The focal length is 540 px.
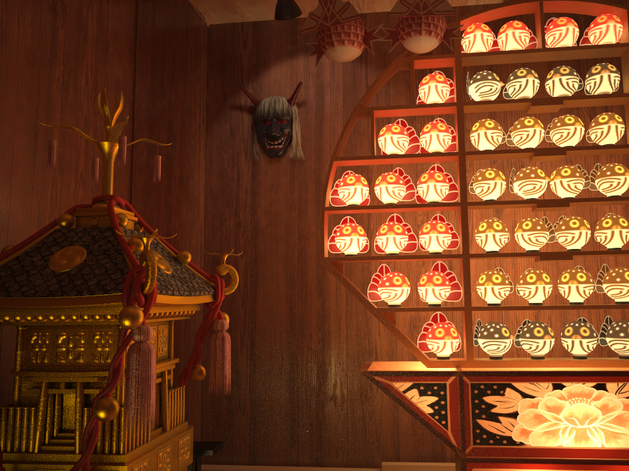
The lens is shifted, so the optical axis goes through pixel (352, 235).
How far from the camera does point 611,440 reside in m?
2.01

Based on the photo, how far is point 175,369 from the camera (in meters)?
2.66

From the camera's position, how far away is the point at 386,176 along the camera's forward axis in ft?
7.72

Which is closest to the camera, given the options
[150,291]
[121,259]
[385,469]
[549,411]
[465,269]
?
[150,291]

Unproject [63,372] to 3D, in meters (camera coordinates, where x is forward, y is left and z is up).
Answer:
(1.32, 0.70, -0.33)

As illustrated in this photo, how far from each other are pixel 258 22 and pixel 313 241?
134cm

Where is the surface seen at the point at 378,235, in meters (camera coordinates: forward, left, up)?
(2.35, -0.11, 0.00)

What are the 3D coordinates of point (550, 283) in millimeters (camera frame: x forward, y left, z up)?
(2232, -812, -198)

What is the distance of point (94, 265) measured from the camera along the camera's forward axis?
4.37 feet

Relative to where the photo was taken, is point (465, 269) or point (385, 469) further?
point (385, 469)

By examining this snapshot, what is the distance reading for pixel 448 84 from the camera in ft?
7.83

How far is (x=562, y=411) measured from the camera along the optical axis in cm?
204

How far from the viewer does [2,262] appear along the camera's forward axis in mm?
1362

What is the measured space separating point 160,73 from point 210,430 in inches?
73.4

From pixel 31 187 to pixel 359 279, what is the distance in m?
1.67

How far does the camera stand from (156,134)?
2520mm

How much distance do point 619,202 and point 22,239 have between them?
2.21m

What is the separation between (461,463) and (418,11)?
175 cm

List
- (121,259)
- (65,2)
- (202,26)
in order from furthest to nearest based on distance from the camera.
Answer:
(202,26)
(65,2)
(121,259)

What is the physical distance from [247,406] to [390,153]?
1578mm

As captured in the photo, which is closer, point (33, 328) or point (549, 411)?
point (33, 328)

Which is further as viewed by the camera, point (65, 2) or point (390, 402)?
point (390, 402)

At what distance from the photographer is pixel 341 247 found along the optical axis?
2.35 m
